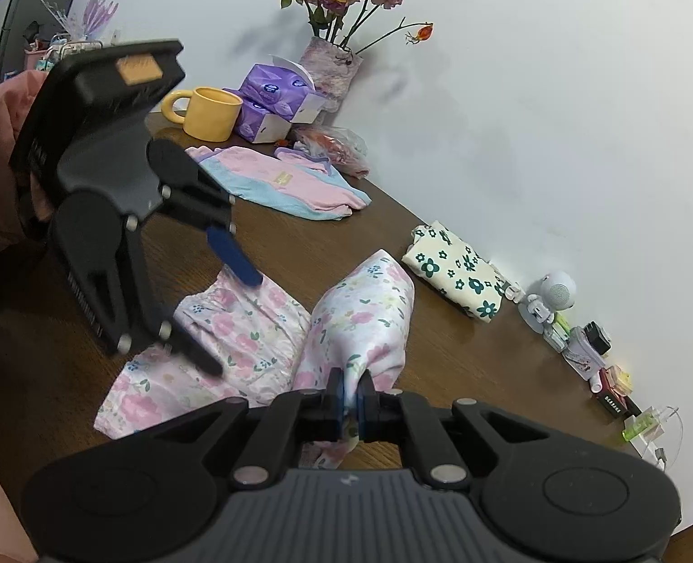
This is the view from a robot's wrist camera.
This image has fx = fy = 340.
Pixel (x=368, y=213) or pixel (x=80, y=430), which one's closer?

Pixel (x=80, y=430).

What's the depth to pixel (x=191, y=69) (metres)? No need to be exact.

About 0.87 m.

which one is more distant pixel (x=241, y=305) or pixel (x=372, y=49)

Pixel (x=372, y=49).

